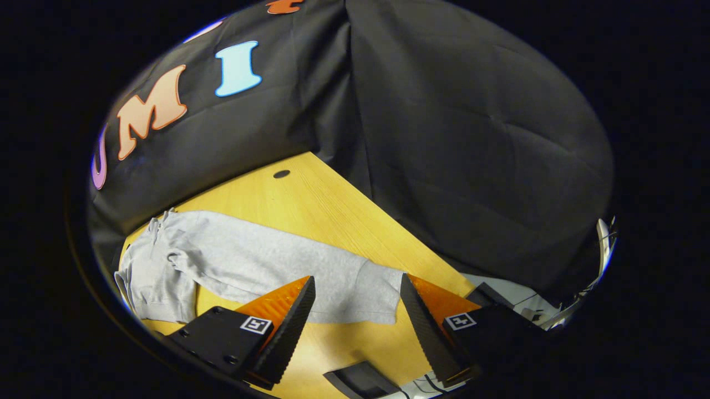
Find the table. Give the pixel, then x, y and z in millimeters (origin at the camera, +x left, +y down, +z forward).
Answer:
(327, 216), at (52, 26, 325)

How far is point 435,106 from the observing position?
42.9 centimetres

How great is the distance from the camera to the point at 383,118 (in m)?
0.601

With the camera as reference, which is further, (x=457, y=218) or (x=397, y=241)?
(x=457, y=218)

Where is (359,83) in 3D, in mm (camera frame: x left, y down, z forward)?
(-13, -557, 570)

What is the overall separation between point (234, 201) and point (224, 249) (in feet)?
0.592

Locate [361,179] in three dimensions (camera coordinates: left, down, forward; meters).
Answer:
(-0.027, -0.139, 0.866)

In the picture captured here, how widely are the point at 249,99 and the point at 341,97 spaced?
0.367 meters

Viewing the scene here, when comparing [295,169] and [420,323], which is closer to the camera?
[420,323]

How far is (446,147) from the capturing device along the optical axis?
0.485 metres

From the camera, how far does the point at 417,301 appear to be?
98 millimetres

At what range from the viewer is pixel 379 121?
622mm

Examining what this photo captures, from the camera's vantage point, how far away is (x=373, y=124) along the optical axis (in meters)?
0.654

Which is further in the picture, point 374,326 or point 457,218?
point 457,218

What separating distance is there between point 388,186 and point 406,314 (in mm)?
670

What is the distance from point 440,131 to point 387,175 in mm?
332

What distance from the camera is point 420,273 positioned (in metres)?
0.211

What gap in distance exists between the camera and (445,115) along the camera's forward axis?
0.426 metres
